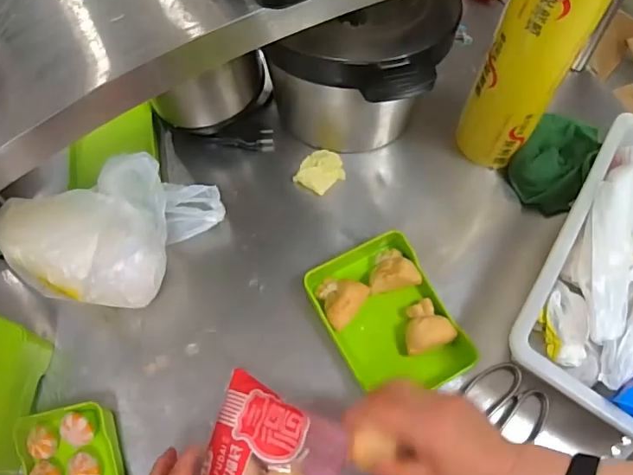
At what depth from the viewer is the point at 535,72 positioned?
47.3 centimetres

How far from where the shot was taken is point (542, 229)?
0.62 meters

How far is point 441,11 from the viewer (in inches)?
19.85

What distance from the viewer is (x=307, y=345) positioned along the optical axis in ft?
1.77

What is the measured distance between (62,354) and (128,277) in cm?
15.0

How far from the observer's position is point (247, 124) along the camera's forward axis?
67.0 cm

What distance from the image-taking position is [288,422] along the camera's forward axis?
463mm

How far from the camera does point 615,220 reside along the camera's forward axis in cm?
48.2

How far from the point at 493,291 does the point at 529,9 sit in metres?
0.31

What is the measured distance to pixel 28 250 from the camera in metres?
0.50

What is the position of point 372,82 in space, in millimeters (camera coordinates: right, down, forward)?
(48, -144, 477)

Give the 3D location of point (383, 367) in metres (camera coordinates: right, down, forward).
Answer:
(0.066, 0.129, 0.517)

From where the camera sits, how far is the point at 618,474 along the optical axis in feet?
1.03

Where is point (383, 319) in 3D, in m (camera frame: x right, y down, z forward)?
(0.070, 0.086, 0.548)
